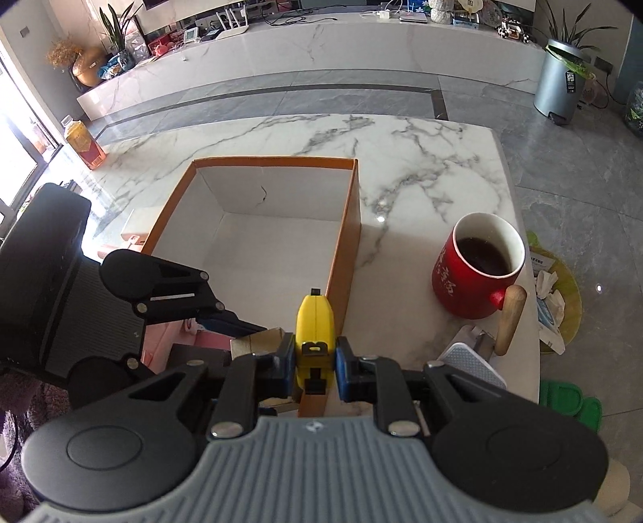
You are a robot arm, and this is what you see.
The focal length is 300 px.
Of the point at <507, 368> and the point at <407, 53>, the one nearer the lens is the point at <507, 368>.
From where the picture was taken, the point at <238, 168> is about 13.8 inches away.
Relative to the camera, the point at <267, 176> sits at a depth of 13.9 inches.
